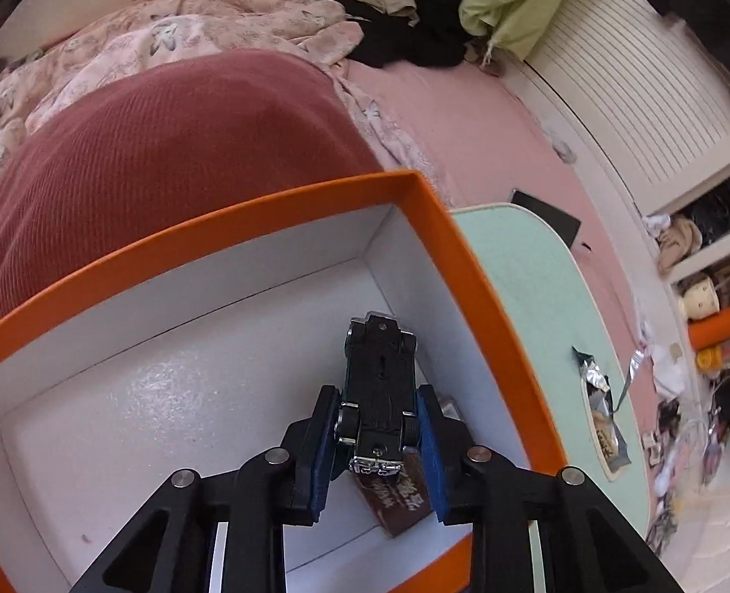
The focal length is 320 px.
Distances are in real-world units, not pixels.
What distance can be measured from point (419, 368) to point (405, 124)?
0.468 m

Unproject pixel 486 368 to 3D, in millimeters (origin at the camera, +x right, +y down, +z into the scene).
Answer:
(44, 26, 106)

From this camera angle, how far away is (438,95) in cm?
56.4

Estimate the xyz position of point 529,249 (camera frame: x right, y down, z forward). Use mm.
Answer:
(121, -36, 210)

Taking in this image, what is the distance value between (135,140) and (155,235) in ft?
0.265

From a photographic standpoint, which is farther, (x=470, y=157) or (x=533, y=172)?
(x=533, y=172)

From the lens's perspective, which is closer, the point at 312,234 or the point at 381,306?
the point at 312,234

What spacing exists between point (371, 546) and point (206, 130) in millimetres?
208

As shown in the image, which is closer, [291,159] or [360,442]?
[360,442]

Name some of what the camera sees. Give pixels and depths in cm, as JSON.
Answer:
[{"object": "brown packet", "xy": [397, 501], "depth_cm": 11.8}, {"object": "black toy car", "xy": [381, 383], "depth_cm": 11.6}, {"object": "orange box", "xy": [458, 260], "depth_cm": 10.5}]

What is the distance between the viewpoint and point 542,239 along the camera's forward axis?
0.220 metres

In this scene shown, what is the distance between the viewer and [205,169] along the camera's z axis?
120mm

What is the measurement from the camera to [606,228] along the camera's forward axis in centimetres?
61.3

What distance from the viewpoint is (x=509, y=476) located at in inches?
2.61

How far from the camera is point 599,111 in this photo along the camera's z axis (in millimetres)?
532

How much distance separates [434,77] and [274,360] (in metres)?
0.750

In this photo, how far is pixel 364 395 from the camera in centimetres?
11.1

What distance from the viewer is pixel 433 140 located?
0.485m
